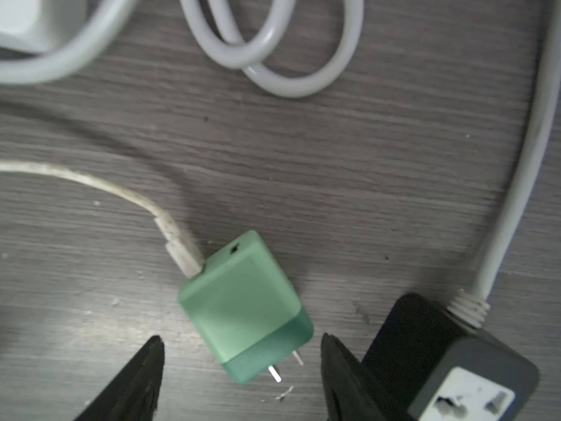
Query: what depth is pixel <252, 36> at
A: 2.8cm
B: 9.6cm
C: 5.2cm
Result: B
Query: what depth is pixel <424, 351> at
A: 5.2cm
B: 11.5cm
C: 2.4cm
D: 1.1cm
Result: B
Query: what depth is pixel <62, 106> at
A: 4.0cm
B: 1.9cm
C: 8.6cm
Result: C
